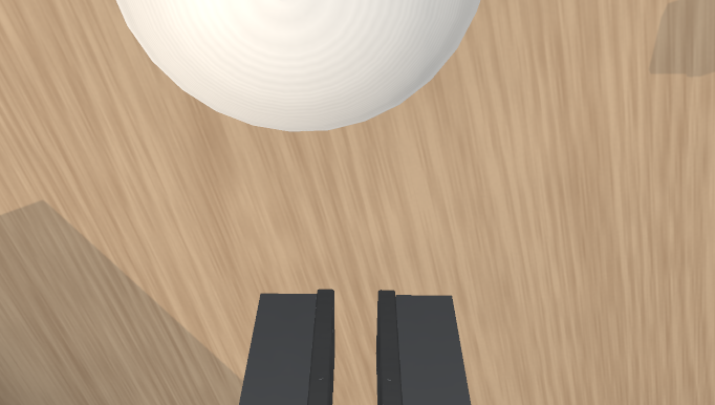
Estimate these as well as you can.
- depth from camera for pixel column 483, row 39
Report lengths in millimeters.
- approx. 129 mm
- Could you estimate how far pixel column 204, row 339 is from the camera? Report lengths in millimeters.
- approx. 165 mm
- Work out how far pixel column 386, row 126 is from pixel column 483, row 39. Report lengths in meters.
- approx. 0.024 m
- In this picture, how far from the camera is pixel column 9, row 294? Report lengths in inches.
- approx. 6.2 in
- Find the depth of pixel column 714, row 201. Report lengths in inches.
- approx. 5.8 in
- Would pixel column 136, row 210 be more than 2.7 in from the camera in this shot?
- yes
